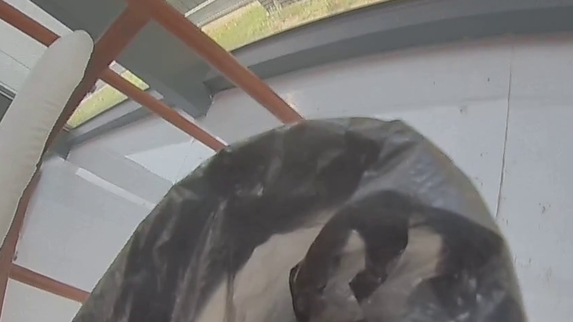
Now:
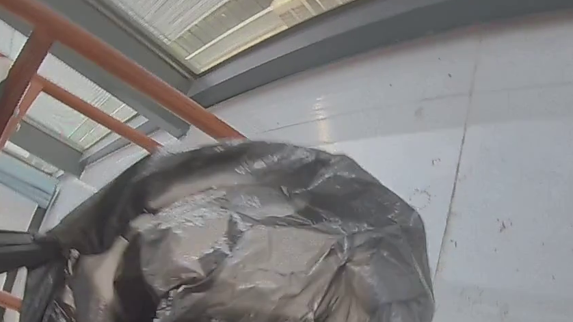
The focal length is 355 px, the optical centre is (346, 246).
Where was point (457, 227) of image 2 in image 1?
[507, 208]
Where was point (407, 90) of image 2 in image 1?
[450, 89]
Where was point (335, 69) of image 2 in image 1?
[373, 61]
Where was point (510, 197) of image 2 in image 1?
[547, 186]
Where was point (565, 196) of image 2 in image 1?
out of view
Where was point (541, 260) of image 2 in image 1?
out of view
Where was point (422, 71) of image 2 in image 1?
[462, 73]
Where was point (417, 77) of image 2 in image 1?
[458, 78]
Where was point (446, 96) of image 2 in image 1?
[487, 98]
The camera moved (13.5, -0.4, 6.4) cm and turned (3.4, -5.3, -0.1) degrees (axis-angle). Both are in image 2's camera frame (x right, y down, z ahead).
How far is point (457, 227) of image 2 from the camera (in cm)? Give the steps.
Match in image 1: (507, 208)
Lens distortion: too large to triangulate
Estimated depth ≈ 35.9 cm
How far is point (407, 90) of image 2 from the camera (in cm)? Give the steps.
Match in image 1: (450, 89)
Lens distortion: too large to triangulate
Estimated depth ≈ 47.9 cm
